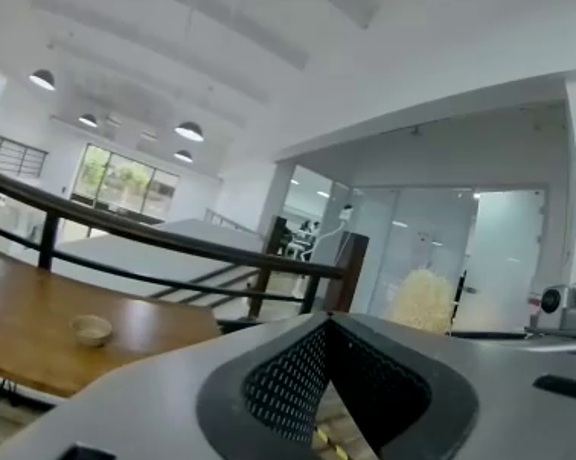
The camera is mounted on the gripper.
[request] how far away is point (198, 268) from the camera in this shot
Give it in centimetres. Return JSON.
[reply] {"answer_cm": 259.3}
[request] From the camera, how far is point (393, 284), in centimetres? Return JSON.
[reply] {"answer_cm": 333.9}
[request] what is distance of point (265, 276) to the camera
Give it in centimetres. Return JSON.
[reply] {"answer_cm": 283.1}
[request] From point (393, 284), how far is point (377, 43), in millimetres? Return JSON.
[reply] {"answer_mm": 3258}
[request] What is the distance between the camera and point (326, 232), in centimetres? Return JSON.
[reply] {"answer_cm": 453.5}
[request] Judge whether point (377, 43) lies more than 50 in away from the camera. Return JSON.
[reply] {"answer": true}
